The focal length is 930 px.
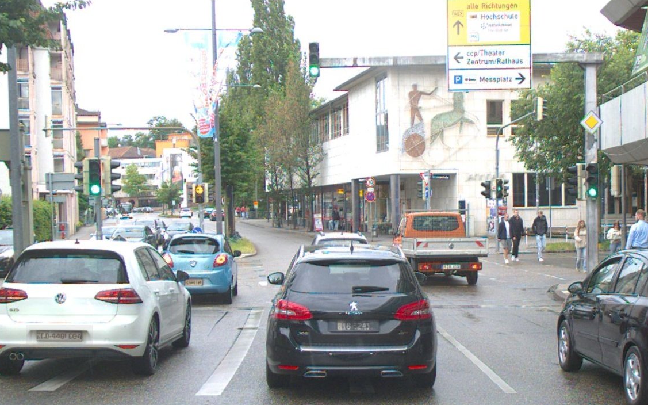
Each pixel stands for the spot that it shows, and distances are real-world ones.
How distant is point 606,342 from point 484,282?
1651 cm

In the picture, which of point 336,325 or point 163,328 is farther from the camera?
point 163,328

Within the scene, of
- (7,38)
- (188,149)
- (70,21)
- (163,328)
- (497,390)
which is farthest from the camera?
(188,149)

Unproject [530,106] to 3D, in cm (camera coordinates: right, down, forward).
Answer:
(911, -404, 4068)

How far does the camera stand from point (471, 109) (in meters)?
55.9

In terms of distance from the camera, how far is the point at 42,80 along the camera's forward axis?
264ft

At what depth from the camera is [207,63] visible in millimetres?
45721

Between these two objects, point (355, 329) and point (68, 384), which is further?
point (68, 384)

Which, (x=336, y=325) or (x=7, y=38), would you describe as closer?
(x=336, y=325)

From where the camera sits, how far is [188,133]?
42087mm

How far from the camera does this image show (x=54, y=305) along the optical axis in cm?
999

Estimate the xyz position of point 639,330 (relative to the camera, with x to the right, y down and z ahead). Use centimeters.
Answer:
(277, 107, 797)

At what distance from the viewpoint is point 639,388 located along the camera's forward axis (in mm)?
8403

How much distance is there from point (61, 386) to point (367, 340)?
3.36 metres

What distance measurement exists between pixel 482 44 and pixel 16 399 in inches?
632

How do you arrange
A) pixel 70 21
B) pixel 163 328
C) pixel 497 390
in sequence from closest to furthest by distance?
pixel 497 390 < pixel 163 328 < pixel 70 21

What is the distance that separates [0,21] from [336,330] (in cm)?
573

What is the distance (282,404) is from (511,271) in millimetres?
22082

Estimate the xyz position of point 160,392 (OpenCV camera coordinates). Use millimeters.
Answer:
(-1657, 1832, 9482)

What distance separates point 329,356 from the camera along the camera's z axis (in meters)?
8.74

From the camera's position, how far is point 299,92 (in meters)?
80.8

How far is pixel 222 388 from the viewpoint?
9642 millimetres

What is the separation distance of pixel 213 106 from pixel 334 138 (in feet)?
106
